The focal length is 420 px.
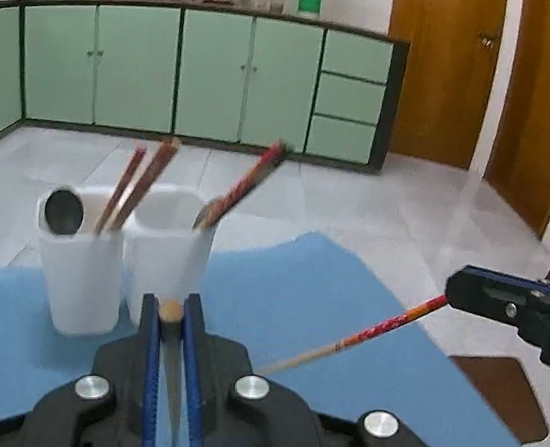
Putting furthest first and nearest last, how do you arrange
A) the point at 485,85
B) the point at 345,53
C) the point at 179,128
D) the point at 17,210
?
the point at 485,85
the point at 179,128
the point at 345,53
the point at 17,210

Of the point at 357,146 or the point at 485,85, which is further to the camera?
the point at 485,85

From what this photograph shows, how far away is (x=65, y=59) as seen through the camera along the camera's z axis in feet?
6.494

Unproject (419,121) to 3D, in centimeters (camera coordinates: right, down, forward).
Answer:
(106.6, -69.9, 280.7)

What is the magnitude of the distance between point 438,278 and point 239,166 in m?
1.123

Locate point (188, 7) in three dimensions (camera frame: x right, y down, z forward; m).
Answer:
(-0.392, -1.095, 1.887)

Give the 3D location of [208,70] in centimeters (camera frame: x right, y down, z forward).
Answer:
(-32.2, -80.0, 206.1)

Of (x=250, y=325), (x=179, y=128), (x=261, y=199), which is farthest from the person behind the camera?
(x=179, y=128)

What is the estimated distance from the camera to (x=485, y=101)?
2.738m

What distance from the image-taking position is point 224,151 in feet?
7.448

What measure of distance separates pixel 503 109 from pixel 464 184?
26.19 inches

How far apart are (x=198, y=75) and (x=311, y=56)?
602 millimetres

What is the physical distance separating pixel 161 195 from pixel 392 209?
1.797 metres

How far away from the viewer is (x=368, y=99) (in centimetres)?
215.2

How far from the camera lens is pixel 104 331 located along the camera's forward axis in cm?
36.3

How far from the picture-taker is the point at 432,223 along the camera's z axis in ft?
6.551

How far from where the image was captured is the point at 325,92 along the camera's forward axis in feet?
6.995

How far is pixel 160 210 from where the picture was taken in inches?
15.01

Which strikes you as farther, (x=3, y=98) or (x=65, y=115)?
(x=65, y=115)

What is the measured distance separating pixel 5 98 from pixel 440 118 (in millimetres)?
2838

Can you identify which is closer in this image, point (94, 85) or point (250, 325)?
point (250, 325)

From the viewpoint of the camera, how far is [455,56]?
2579 millimetres

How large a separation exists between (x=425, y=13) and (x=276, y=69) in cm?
125.2
